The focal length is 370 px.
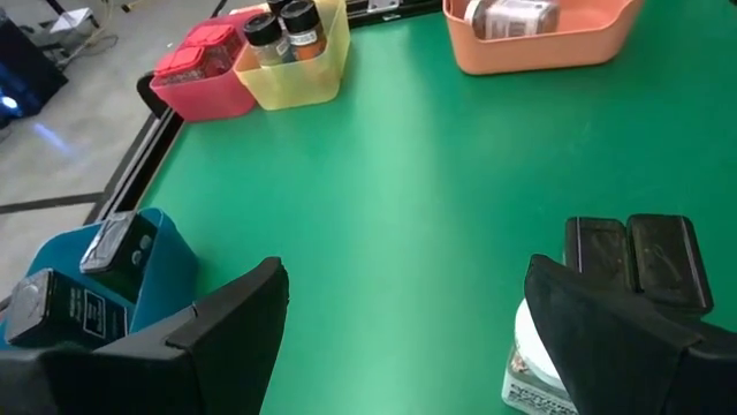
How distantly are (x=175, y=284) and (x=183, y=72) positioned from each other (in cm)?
29.6

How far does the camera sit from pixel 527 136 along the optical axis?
0.378 m

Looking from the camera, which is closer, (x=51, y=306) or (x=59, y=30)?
(x=51, y=306)

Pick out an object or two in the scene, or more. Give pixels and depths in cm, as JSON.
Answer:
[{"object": "tin", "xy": [666, 256], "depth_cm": 19.5}]

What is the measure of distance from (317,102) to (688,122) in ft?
1.321

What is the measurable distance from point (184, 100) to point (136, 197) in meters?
0.146

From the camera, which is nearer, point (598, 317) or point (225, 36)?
point (598, 317)

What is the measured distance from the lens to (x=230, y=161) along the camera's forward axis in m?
0.468

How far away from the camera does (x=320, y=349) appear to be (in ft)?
0.968

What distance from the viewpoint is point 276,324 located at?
3.66 inches

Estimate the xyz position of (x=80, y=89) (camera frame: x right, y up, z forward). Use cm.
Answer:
(-219.5, 91.4, 277.1)

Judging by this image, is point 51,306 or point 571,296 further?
point 51,306

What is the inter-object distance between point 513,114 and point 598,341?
14.47 inches

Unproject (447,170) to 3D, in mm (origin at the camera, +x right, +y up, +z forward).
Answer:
(76, 41, 376)

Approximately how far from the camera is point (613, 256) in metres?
0.204

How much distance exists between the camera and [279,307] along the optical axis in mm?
94

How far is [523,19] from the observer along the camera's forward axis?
42.9 cm

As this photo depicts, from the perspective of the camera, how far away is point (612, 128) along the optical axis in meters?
0.359
